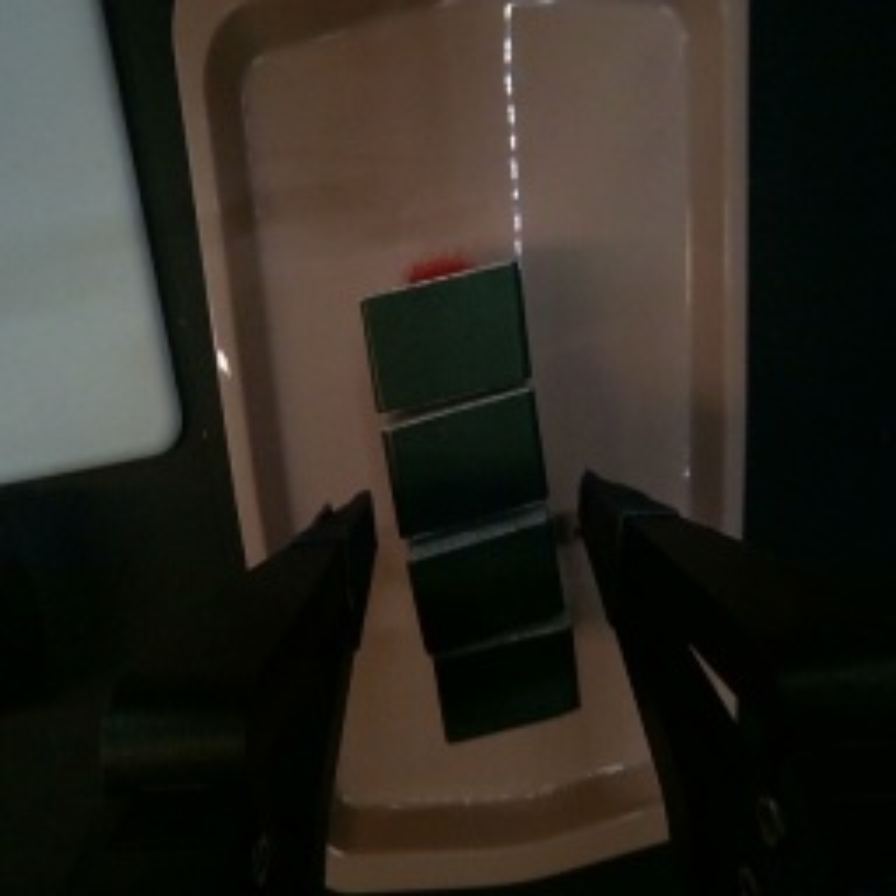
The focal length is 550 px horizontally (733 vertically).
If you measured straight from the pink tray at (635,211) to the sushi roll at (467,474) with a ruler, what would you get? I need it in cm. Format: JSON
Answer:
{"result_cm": 8.4}
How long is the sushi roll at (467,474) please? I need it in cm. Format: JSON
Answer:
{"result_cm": 3.9}
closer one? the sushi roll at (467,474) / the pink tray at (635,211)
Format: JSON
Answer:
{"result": "sushi roll"}
